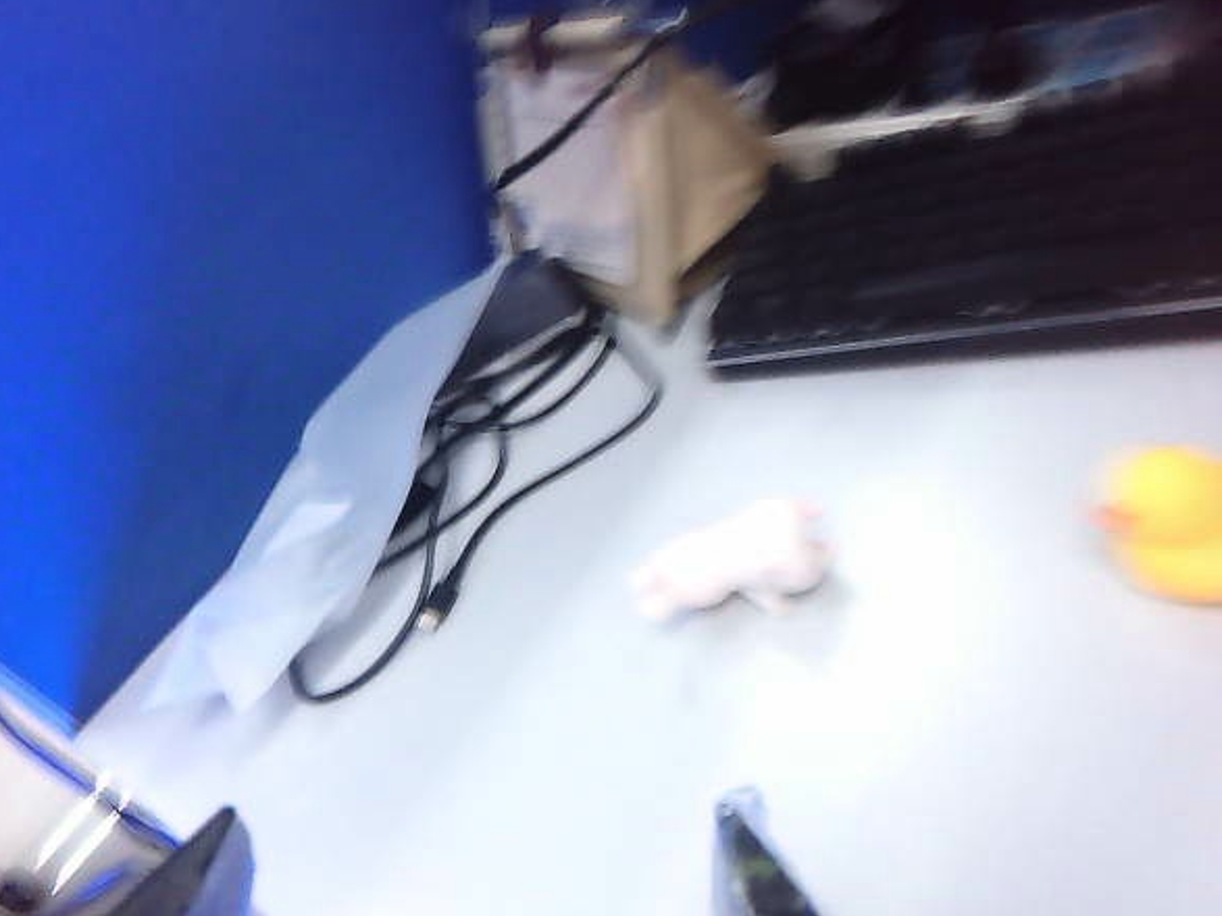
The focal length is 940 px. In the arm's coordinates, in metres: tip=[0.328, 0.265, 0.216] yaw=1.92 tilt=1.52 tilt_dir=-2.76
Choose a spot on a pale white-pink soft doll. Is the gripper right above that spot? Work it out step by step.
Pale white-pink soft doll: at (760, 554)
Where the gripper would land: below the image
Error right in the image ≈ 0.001 m
Error up in the image ≈ 0.205 m
Image right, in the arm's axes = (cos(yaw), sin(yaw)) = (cos(1.92), sin(1.92)) = (-0.342, 0.940)
Image up, in the arm's axes = (-sin(yaw), cos(yaw)) = (-0.940, -0.342)
Move = error right × image right + error up × image up = 0.001 × (-0.342, 0.940) + 0.205 × (-0.940, -0.342) = (-0.193, -0.069) m
Target = tip + move = (0.328, 0.265) + (-0.193, -0.069) = (0.135, 0.196) m
Length of the move = √((-0.193)² + (-0.069)²) = 0.205 m
Lined up (within 0.02 m)? 0.205 ≥ 0.02, so no
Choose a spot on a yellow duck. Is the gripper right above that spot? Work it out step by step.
Yellow duck: at (1160, 513)
Where the gripper would land: below the image
Error right in the image ≈ 0.116 m
Error up in the image ≈ 0.155 m
Image right, in the arm's axes = (cos(yaw), sin(yaw)) = (cos(1.92), sin(1.92)) = (-0.342, 0.940)
Image up, in the arm's axes = (-sin(yaw), cos(yaw)) = (-0.940, -0.342)
Move = error right × image right + error up × image up = 0.116 × (-0.342, 0.940) + 0.155 × (-0.940, -0.342) = (-0.185, 0.056) m
Target = tip + move = (0.328, 0.265) + (-0.185, 0.056) = (0.143, 0.321) m
Length of the move = √((-0.185)² + 0.056²) = 0.193 m
Lined up (within 0.02 m)? 0.193 ≥ 0.02, so no
